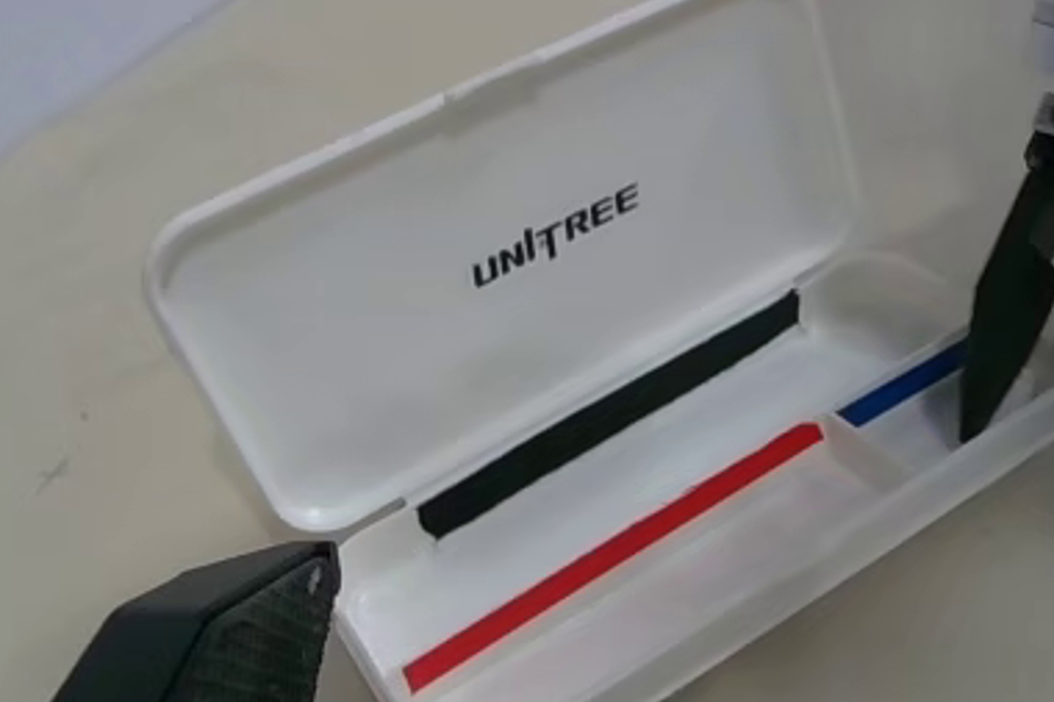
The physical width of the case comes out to 18.2 cm.
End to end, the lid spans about 18.3 cm.
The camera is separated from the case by 29.8 cm.
